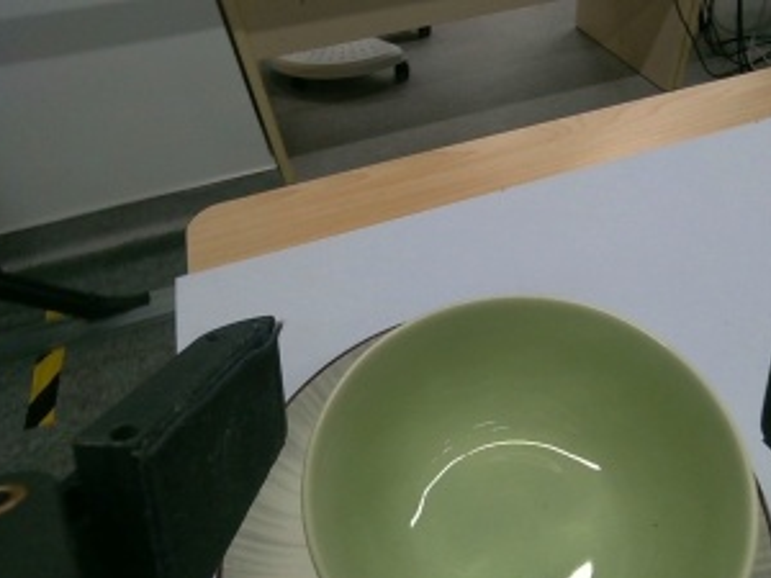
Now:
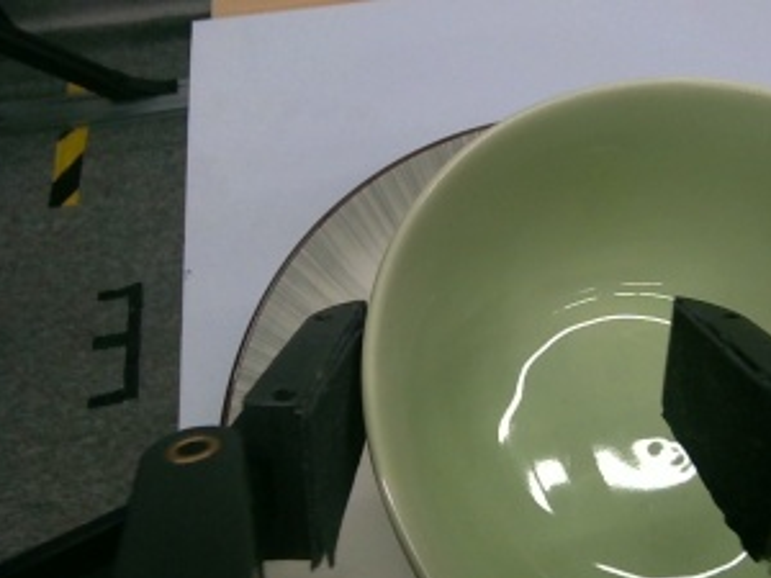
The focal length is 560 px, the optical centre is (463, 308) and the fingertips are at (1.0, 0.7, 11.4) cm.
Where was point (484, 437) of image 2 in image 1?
[398, 537]
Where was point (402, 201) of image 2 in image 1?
[331, 386]
